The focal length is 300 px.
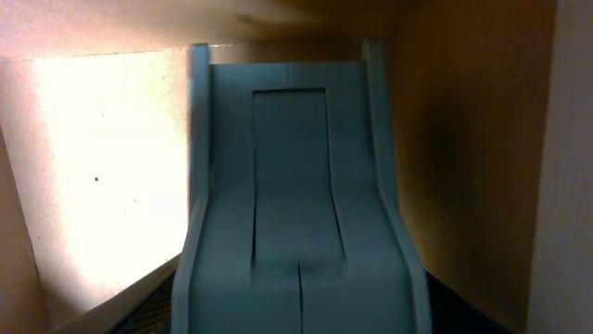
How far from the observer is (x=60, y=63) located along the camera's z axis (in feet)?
0.438

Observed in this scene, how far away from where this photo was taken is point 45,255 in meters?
0.152

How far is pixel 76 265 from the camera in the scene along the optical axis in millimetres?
153

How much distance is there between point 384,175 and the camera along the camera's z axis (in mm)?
79

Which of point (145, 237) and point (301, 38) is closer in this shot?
point (301, 38)

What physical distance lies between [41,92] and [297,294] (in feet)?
0.493

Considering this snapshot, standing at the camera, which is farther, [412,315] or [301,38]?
[301,38]

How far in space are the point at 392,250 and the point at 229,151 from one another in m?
0.048

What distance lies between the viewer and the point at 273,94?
0.083 metres

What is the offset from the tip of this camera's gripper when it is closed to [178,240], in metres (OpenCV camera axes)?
(-0.057, 0.003, 0.054)

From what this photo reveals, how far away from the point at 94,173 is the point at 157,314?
10.1 cm

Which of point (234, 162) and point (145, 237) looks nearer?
point (234, 162)

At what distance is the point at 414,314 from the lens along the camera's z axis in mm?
64

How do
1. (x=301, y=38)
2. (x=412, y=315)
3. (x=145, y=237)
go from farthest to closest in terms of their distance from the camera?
(x=145, y=237)
(x=301, y=38)
(x=412, y=315)

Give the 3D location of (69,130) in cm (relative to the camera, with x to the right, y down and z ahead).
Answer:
(-10.5, -1.7, 14.0)

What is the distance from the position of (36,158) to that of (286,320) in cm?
15.0

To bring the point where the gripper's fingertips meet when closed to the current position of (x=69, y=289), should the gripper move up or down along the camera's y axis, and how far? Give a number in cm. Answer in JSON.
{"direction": "down", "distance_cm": 3.0}

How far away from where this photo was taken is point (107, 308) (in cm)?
6.4

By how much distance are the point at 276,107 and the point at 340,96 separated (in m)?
0.018

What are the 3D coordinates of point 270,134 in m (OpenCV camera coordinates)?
(-0.006, -0.009, 0.082)

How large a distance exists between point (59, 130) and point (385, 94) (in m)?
0.147

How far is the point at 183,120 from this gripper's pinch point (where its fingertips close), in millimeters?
86

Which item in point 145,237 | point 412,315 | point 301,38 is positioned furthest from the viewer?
point 145,237

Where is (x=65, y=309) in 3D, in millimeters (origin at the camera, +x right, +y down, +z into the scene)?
(-121, 76, 158)

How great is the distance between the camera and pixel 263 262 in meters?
0.068

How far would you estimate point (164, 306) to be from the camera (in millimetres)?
73

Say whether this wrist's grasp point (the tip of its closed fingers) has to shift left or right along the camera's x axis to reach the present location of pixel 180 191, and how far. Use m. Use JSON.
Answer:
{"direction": "left", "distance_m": 0.054}
